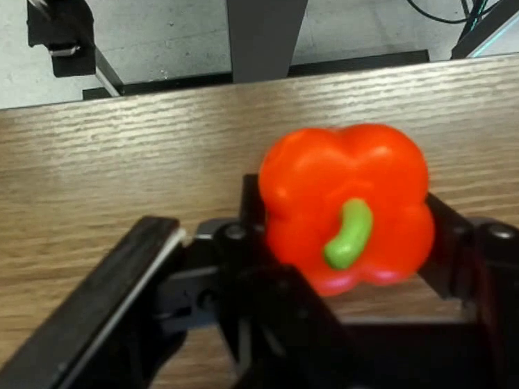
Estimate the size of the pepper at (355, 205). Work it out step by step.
True size ≈ 4.4 cm
Edges: (266, 218), (426, 196)
Size in pixels = √((426 - 266)² + (218 - 196)²) = 162 px
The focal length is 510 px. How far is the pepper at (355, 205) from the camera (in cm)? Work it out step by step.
Distance from the camera = focal length × true size / size in pixels = 510 × 4.4 / 162 = 13.9 cm
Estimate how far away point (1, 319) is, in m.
0.190
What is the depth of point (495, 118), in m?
0.199
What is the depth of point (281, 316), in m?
0.091
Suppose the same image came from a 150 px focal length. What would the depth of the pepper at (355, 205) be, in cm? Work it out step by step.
Distance from the camera = focal length × true size / size in pixels = 150 × 4.4 / 162 = 4.1 cm
